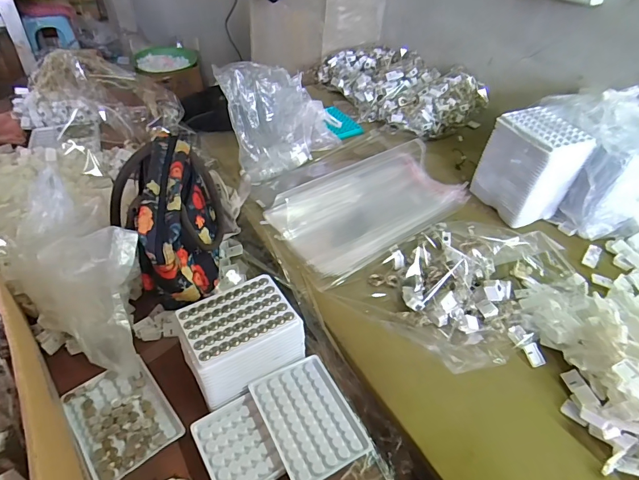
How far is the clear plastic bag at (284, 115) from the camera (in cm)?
77.0
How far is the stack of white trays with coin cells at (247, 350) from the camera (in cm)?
48.4
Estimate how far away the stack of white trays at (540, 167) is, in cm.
69.2
